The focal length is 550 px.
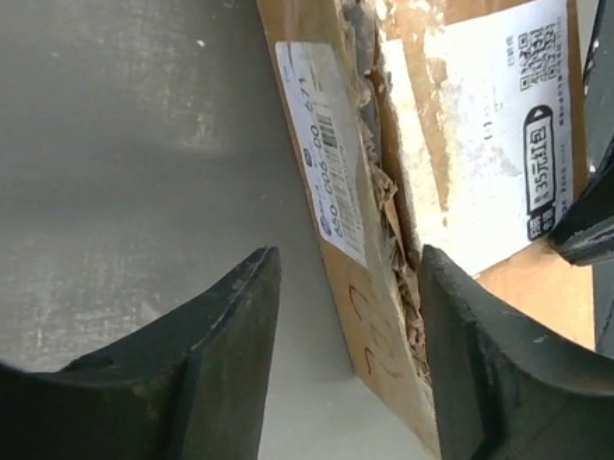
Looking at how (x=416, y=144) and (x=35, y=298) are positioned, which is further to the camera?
(x=35, y=298)

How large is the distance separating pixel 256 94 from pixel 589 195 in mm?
116

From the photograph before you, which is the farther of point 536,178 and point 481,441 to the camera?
point 536,178

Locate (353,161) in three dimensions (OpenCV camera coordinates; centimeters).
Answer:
(1.3, -1.9, 15.4)

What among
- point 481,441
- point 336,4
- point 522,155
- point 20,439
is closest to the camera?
point 20,439

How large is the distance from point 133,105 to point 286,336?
0.355 ft

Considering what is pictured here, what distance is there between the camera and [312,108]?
17.0 centimetres

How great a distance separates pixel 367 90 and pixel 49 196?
0.348 feet

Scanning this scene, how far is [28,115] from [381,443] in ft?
0.687

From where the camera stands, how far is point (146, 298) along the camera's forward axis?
0.197m

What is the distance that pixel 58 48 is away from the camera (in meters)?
0.163

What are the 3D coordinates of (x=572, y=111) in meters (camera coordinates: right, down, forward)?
(0.082, -0.037, 0.162)

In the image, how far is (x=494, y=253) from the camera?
165 millimetres

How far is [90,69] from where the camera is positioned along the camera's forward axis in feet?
0.553

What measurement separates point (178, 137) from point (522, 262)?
0.396ft

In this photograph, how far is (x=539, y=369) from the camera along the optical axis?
69 millimetres

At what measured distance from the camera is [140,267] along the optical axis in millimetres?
194

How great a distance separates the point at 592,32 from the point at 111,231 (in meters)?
0.239

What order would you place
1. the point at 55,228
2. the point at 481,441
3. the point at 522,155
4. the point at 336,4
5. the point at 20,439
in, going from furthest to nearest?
the point at 55,228 > the point at 522,155 > the point at 336,4 > the point at 481,441 > the point at 20,439

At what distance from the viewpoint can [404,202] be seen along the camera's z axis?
0.146m

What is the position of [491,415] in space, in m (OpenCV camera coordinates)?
(0.025, 0.025, 0.073)

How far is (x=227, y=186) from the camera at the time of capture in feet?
0.650

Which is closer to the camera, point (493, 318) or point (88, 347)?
point (493, 318)
